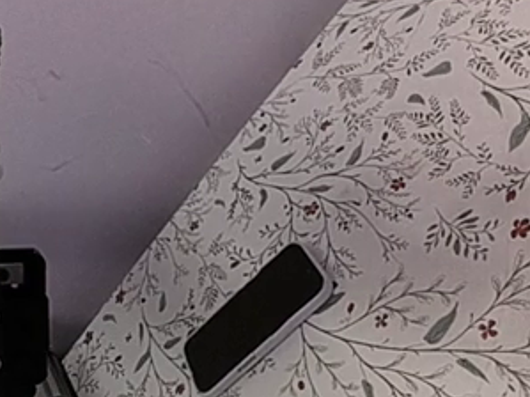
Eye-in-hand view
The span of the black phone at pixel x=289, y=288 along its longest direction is 14.6 cm.
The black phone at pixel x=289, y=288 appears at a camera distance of 50.5 cm.
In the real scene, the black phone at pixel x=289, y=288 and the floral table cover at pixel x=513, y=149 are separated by 21.7 cm, point to point.
